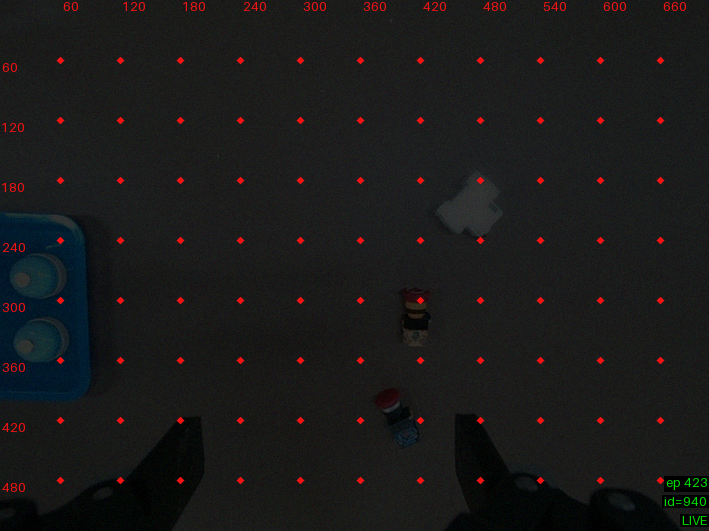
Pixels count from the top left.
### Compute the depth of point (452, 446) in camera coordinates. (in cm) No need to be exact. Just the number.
63

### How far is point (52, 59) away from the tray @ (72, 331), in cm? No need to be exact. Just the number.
38

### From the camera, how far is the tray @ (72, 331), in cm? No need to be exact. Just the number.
61

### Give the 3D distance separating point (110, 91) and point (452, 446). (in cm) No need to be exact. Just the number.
70

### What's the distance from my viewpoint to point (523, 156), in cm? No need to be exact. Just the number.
58

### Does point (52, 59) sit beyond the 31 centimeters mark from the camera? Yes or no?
Yes

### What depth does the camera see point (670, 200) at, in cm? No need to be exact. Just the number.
58

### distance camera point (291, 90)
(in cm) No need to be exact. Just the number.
57

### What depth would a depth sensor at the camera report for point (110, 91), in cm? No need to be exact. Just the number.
58

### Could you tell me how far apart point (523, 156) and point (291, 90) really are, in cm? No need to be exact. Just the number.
33

